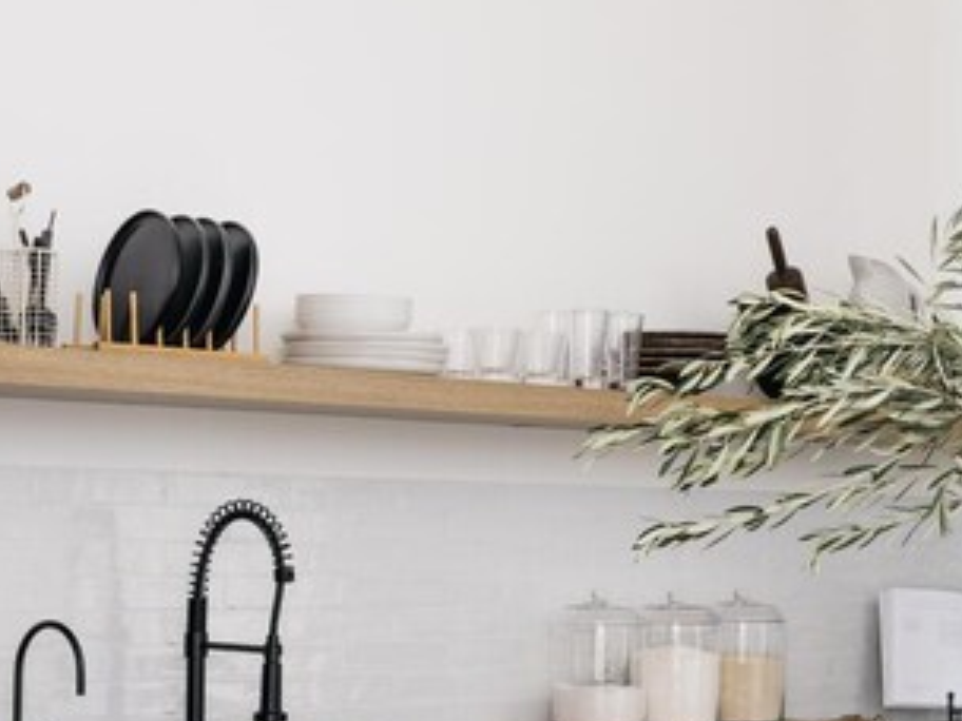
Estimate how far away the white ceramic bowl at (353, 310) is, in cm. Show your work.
Endpoints: (292, 313), (413, 313)
Physical span ≈ 21.8 cm
Apparent span = 413 - 292 = 121 px
Focal length ≈ 2260 px
Depth = focal length * physical span / apparent span = 2260 * 21.8 / 121 = 407.2 cm
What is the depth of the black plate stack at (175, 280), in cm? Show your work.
Endpoints: (92, 282), (258, 282)
Physical span ≈ 28.5 cm
Apparent span = 258 - 92 = 166 px
Depth = focal length * physical span / apparent span = 2260 * 28.5 / 166 = 388.0 cm
